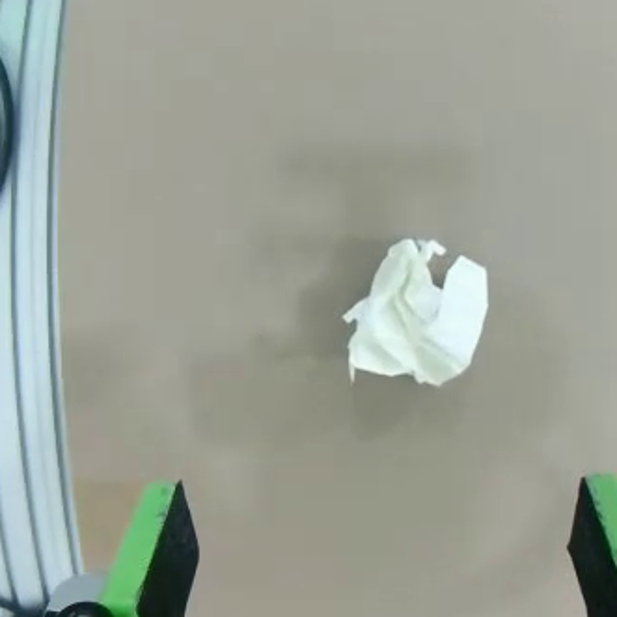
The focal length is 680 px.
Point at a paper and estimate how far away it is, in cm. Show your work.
Position in the image: (420, 330)
Endpoints: (410, 375), (420, 242)
Size in pixels = √((420 − 410)² + (375 − 242)²) = 133 px
True size ≈ 5.5 cm
Depth = focal length × true size ÷ size in pixels = 680 × 5.5 ÷ 133 = 28.1 cm
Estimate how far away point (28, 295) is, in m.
0.41
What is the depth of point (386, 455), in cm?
29.1
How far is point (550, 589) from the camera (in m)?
0.30
